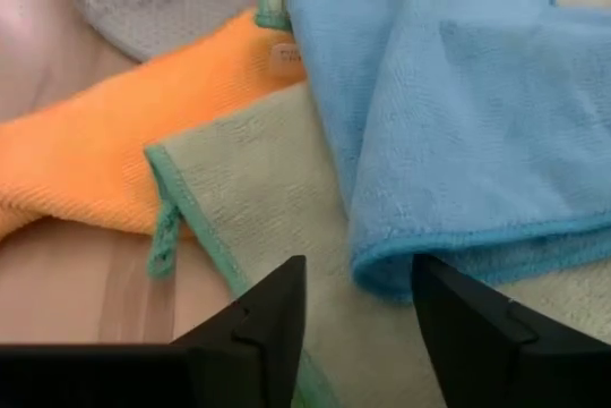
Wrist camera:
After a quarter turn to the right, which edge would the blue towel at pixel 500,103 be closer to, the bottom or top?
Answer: bottom
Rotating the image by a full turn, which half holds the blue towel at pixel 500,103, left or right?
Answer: right
